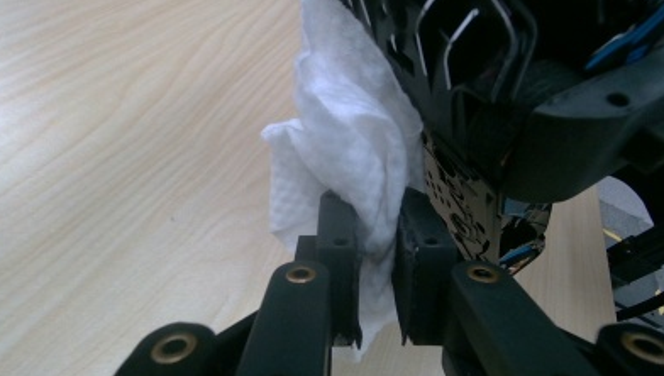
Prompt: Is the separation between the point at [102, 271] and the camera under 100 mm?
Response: no

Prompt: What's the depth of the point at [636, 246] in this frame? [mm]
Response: 1169 mm

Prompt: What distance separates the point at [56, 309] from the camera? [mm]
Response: 158 mm

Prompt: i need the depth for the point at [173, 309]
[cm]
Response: 17.1 cm

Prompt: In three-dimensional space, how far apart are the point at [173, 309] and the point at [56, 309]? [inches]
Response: 1.8 in

